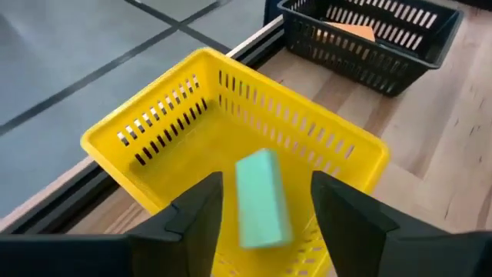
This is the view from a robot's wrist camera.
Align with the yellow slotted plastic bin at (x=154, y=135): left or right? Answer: left
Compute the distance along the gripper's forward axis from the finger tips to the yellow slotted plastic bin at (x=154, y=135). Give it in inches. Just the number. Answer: 3.2
